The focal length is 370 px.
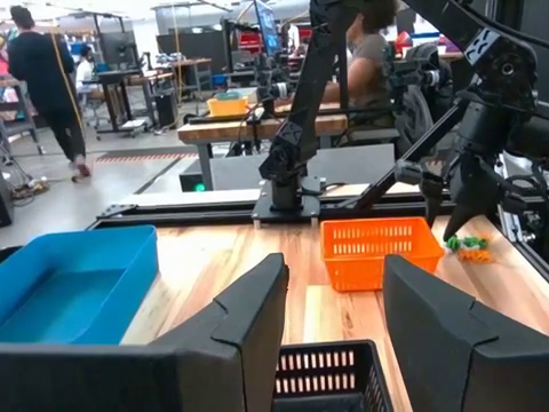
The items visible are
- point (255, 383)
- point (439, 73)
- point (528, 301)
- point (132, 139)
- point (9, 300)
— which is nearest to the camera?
point (255, 383)

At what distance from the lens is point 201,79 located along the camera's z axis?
568.3cm

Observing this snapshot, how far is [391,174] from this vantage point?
2.128 feet

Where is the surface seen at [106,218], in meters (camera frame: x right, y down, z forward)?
(-0.331, 0.024, 0.763)

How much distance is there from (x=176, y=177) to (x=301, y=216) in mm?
3197

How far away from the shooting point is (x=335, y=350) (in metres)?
0.329

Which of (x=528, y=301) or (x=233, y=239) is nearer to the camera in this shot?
(x=528, y=301)

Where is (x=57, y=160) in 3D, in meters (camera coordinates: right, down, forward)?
(-2.738, -0.572, 4.907)

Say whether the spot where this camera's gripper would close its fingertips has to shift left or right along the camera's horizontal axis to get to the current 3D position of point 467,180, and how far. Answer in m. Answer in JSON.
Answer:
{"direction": "right", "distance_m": 0.222}

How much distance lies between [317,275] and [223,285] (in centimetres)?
13.4

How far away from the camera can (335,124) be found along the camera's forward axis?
5.310ft

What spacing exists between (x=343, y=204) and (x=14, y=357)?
66.8 centimetres

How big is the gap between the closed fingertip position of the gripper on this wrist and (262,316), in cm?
4.3

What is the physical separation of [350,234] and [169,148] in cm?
441.8

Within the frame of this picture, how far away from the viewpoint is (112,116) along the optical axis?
17.706 ft

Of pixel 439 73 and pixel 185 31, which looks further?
pixel 185 31

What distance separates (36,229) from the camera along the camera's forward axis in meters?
3.009

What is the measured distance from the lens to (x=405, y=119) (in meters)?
1.809

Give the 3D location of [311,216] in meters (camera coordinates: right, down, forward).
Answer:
(0.069, 0.020, 0.674)

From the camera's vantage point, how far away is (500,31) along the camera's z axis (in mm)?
422

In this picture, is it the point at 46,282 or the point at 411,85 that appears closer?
the point at 46,282

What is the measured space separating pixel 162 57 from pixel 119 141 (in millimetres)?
1311

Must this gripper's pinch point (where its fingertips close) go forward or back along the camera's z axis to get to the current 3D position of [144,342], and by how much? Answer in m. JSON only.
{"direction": "forward", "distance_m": 0.334}

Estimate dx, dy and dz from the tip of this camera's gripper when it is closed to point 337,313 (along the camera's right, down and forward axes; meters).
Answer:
(0.059, 0.111, 0.340)

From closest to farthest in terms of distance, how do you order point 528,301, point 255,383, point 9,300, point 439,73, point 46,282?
point 255,383
point 528,301
point 9,300
point 46,282
point 439,73

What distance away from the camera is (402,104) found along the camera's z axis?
1.773 meters

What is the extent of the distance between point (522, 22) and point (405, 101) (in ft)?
4.098
